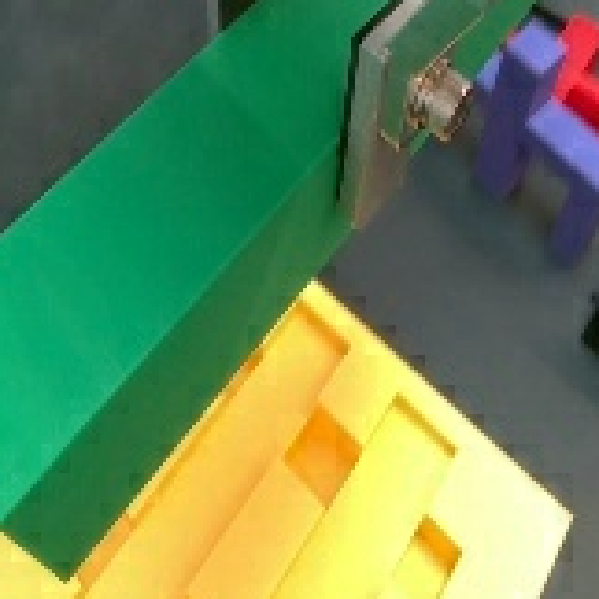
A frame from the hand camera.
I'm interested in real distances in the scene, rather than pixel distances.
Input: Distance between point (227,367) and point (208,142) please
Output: about 1.7 inches
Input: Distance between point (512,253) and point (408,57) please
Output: about 14.0 inches
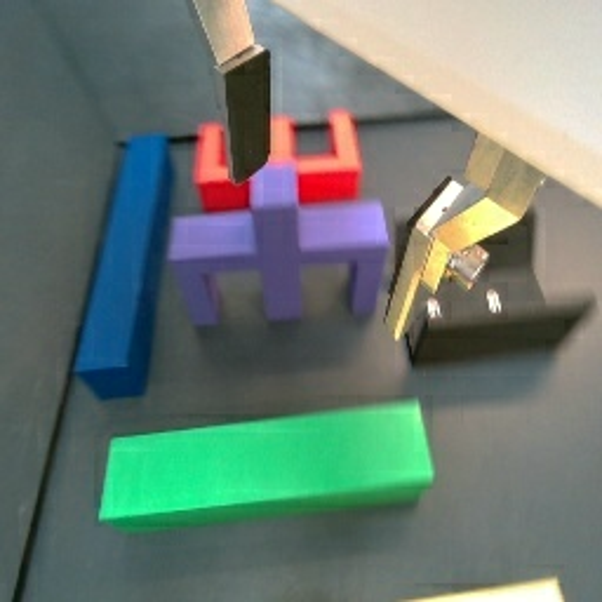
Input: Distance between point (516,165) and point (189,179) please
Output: about 14.0 inches
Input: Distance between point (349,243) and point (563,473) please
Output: about 7.4 inches
